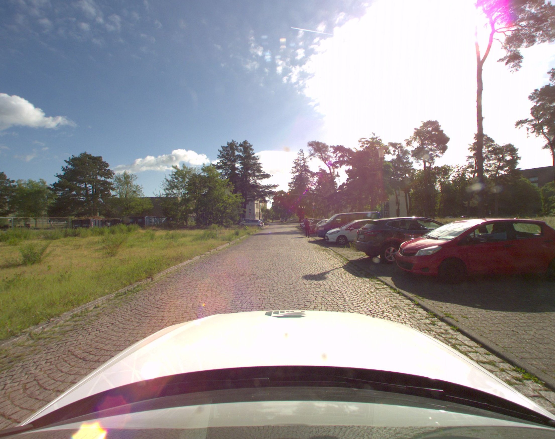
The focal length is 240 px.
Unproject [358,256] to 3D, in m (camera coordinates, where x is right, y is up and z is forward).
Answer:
(3.31, -1.50, 9.90)

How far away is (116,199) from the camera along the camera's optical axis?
60138mm

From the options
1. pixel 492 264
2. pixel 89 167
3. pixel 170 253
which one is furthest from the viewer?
pixel 89 167

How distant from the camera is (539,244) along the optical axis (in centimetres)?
559

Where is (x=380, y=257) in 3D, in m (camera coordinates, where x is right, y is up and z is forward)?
(3.66, -1.35, 8.58)

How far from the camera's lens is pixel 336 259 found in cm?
941

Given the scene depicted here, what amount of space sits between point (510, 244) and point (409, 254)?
2.15 meters

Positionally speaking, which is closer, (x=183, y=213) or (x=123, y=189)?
(x=183, y=213)

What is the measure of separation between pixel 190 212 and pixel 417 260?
34943 millimetres

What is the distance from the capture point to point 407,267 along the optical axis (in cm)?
630

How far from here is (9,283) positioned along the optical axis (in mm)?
5796

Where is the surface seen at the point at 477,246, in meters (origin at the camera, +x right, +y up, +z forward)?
(4.71, -0.63, 5.67)

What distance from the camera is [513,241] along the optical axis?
18.5 ft

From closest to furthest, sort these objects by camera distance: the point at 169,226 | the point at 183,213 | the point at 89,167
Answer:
the point at 169,226 → the point at 183,213 → the point at 89,167

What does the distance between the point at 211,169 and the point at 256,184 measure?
24330 mm

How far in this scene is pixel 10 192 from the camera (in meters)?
68.3

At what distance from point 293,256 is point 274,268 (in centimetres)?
234

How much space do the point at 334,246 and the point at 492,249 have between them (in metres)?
8.41

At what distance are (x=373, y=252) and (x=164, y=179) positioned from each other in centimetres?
3844

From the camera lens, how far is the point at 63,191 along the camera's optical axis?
5668 centimetres

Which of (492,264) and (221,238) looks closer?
(492,264)

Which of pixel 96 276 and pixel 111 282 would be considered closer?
pixel 111 282

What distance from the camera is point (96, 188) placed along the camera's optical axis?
60.7 metres
